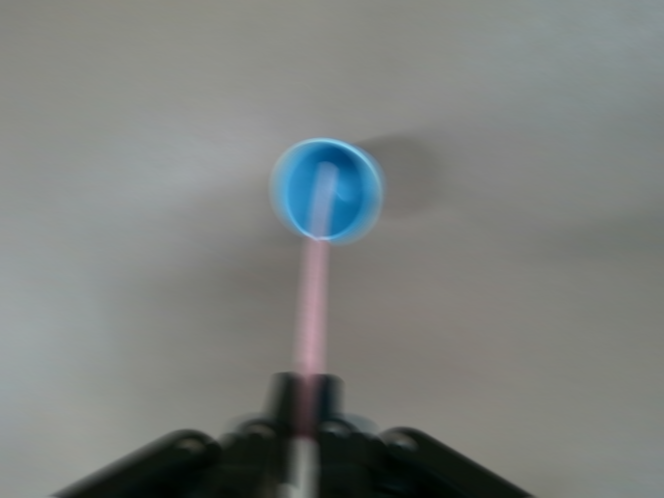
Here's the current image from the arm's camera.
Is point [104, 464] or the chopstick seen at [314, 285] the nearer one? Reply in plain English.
Of the chopstick seen at [314, 285] and point [104, 464], the one nearer the lens is the chopstick seen at [314, 285].
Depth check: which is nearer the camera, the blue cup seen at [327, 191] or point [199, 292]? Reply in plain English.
Comparing the blue cup seen at [327, 191] with point [199, 292], the nearer to the camera is the blue cup seen at [327, 191].
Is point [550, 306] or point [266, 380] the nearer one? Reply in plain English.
Of point [550, 306] and point [266, 380], the one in front from the camera's view is point [550, 306].
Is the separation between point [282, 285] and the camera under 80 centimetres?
yes
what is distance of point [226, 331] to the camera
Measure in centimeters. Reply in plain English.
The estimated depth of point [226, 331] from the camera is 47.2 centimetres.
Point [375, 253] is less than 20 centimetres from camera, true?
no
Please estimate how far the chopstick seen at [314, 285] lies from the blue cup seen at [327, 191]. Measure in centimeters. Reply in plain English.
The estimated distance from the blue cup seen at [327, 191] to the chopstick seen at [314, 285] is 11.6 centimetres.
